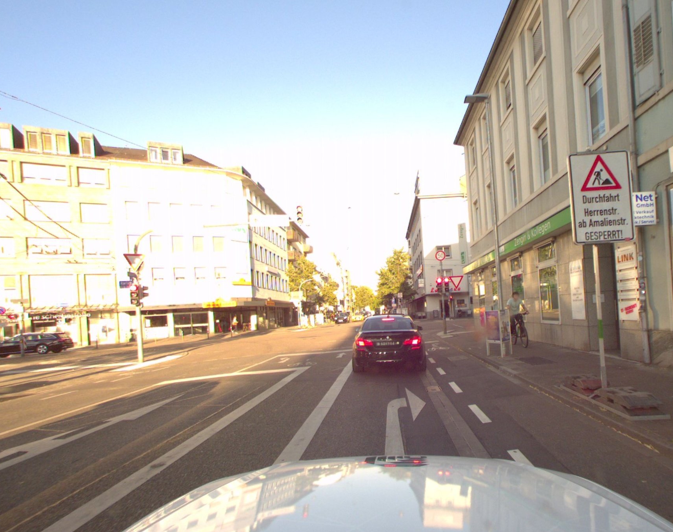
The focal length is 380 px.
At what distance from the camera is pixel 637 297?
687cm

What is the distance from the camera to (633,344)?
7011 mm

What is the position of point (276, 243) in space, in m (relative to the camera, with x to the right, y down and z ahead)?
(-7.73, -2.84, 54.05)

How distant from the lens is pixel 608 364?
6.91 meters

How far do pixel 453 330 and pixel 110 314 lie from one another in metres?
32.5

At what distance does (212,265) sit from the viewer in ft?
132

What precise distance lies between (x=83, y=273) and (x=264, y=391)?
3586 cm

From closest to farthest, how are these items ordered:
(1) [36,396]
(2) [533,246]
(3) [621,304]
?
1. (3) [621,304]
2. (1) [36,396]
3. (2) [533,246]

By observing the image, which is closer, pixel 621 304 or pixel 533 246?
pixel 621 304

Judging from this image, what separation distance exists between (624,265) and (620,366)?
215 centimetres

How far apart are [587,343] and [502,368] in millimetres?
2874

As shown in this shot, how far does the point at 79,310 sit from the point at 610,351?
128 ft

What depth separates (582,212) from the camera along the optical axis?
4953 mm

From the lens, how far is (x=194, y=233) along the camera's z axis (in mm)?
17618

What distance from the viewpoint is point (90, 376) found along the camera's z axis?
13605 millimetres

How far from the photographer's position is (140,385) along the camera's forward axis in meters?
10.2

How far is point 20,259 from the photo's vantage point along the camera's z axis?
36.2 meters

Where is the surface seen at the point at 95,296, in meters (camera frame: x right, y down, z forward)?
(-21.30, 2.95, 37.62)

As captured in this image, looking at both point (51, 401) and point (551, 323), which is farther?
point (551, 323)

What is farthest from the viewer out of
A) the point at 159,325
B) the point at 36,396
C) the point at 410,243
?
the point at 410,243

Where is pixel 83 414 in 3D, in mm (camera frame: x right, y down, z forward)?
(-4237, 2521, 6902)

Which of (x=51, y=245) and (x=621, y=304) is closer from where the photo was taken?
(x=621, y=304)

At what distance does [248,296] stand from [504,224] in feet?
102
